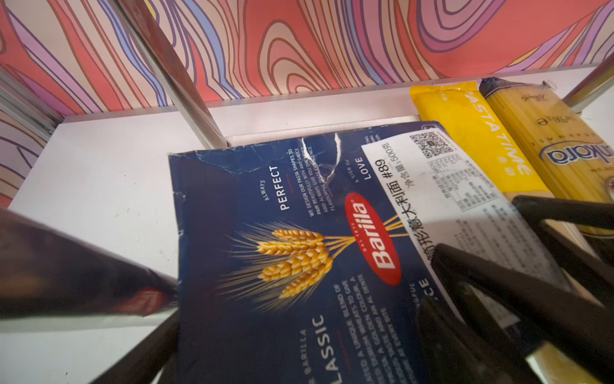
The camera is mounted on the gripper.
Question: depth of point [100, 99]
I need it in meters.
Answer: ~0.394 m

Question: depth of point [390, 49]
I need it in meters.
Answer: ~0.391 m

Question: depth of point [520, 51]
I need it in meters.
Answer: ~0.422 m

